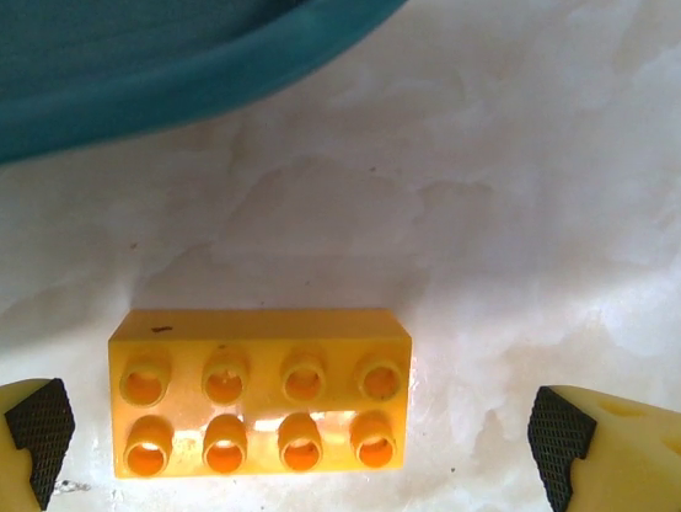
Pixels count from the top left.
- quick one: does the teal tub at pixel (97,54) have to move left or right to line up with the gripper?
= right
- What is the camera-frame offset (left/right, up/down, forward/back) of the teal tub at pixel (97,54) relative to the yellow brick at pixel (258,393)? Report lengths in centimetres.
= left: 3.4; up: 7.2; forward: 0.0
